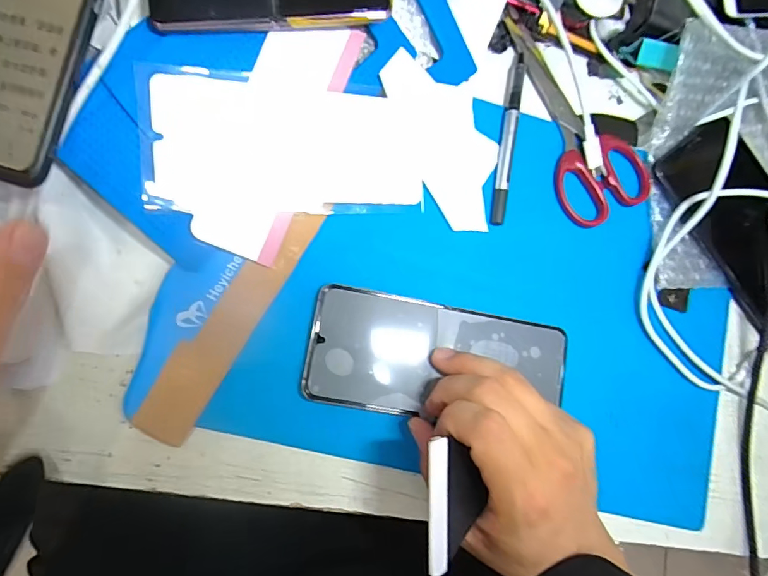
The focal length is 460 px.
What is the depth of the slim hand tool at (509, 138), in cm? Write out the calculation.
Edge pixels: (519, 52), (495, 225)
Actual size across the line of sight ≈ 11.9 cm
Apparent size = √((519 - 495)² + (225 - 52)²) = 175 px
Depth = focal length · actual size / apparent size = 460 · 11.9 / 175 = 31.3 cm
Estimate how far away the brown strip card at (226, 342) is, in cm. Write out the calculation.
Edge pixels: (296, 214), (154, 439)
Actual size across the line of sight ≈ 16.0 cm
Apparent size = √((296 - 154)² + (439 - 214)²) = 266 px
Depth = focal length · actual size / apparent size = 460 · 16.0 / 266 = 27.7 cm
